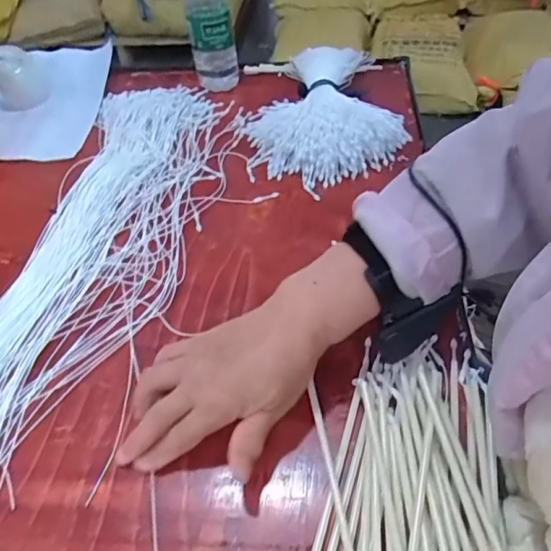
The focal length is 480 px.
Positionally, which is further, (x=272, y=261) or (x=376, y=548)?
(x=272, y=261)

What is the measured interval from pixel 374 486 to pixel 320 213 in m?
0.298

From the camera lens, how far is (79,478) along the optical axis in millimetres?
373

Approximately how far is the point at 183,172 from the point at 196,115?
0.134 meters

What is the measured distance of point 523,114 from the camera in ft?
0.974

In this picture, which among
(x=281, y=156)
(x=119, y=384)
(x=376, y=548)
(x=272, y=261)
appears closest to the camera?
(x=376, y=548)

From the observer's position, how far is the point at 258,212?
21.74 inches

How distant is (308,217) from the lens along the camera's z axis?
53.4 centimetres

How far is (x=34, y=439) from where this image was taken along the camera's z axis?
1.308ft

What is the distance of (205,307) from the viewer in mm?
467

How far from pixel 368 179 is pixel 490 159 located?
0.263 meters

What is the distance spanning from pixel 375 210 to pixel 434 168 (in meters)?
0.052

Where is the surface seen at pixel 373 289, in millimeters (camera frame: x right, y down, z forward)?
(71, 10, 350)

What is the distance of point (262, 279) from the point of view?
0.479 m

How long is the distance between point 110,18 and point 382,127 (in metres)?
2.399

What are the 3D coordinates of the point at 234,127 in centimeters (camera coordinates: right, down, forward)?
(-5.7, -20.8, 67.5)

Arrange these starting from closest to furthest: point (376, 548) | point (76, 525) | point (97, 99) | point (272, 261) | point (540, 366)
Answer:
point (540, 366) < point (376, 548) < point (76, 525) < point (272, 261) < point (97, 99)

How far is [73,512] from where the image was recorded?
0.358 meters

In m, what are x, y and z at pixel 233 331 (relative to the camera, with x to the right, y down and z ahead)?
(-0.031, 0.041, 0.364)

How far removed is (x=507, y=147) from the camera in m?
0.309

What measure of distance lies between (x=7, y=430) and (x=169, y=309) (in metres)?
0.161

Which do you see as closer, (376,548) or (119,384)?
(376,548)

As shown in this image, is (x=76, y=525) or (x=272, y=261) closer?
(x=76, y=525)
